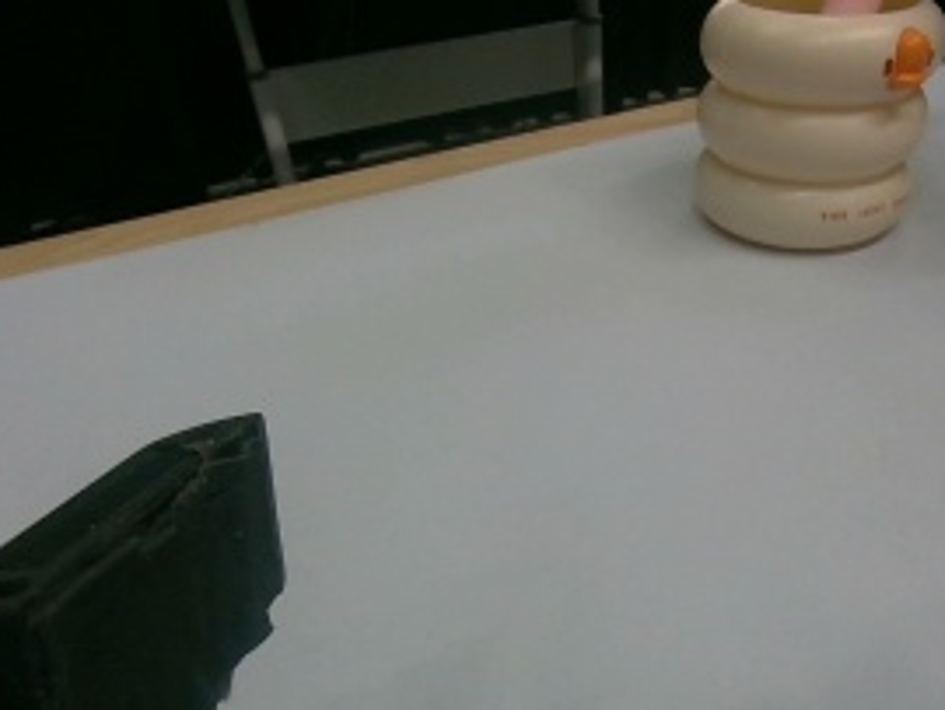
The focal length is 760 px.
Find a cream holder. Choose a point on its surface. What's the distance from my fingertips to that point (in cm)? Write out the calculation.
Where the fingertips would meet: pixel (645, 471), depth ≈ 11.4 cm
Cream holder: pixel (817, 120), depth ≈ 31.3 cm
Ahead = object depth - fingertip depth = 31.3 - 11.4 = 19.9 cm
Right of the fingertips ≈ 8.8 cm
Down from the fingertips ≈ -13.2 cm
Total distance = sqrt(ahead^2 + right^2 + down^2) = sqrt(19.9^2 + 8.8^2 + (-13.2)^2) = 25.4 cm
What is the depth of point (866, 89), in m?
0.301
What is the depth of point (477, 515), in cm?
23.0
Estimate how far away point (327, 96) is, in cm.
161.7
